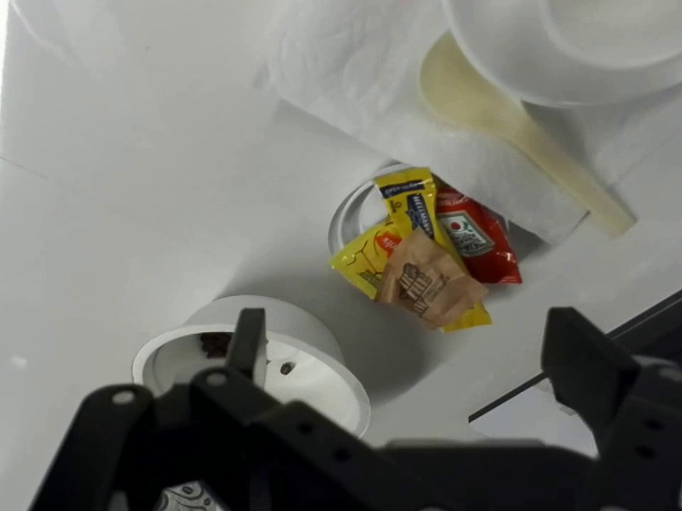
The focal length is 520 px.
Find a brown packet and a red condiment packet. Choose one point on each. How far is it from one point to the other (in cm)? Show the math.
Brown packet: pixel (425, 282), depth ≈ 27.1 cm
Red condiment packet: pixel (469, 224), depth ≈ 26.0 cm
Difference across the image ≈ 3.6 cm
Depth difference = 27.1 − 26.0 = 1.1 cm
Distance = √(difference across the image² + depth difference²) = √(3.6² + 1.1²) = 3.8 cm
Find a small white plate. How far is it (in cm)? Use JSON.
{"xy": [507, 45], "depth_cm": 20.3}
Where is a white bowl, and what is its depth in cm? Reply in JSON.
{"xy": [321, 384], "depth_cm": 37.8}
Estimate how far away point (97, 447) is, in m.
0.093
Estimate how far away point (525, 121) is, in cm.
23.3
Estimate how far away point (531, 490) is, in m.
0.085
